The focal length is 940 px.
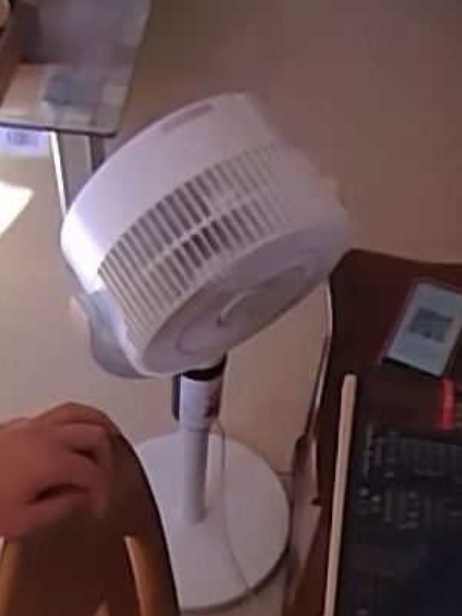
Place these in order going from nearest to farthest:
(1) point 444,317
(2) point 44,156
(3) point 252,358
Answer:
1. (1) point 444,317
2. (3) point 252,358
3. (2) point 44,156

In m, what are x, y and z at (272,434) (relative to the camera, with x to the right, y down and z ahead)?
(0.068, 0.206, 1.523)

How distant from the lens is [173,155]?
3.055 ft

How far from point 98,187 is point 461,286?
47.4 cm

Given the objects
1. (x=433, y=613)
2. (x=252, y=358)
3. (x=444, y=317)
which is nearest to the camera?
(x=433, y=613)

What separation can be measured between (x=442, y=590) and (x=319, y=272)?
1.319 feet

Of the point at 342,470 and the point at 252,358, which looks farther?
the point at 252,358

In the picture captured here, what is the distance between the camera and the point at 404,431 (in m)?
0.825

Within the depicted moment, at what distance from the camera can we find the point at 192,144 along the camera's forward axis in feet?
3.068

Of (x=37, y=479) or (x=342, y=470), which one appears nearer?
(x=37, y=479)

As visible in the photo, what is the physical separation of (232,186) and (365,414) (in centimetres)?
24.3

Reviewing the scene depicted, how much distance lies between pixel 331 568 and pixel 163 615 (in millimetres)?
184

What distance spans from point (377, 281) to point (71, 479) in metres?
0.679

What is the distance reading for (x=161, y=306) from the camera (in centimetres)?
91.2

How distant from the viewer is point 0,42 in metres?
1.397

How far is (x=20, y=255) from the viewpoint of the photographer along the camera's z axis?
1.665 meters

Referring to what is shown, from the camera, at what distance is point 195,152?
93.7 cm

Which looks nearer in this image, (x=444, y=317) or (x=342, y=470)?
(x=342, y=470)

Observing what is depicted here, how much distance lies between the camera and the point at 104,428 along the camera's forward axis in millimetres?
646

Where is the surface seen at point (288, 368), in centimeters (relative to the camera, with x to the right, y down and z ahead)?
(8.6, 9.2, 142.7)

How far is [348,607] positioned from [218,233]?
362 mm

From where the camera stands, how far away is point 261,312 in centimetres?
102.8

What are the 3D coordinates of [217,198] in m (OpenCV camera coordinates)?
(-0.014, -0.098, 0.901)
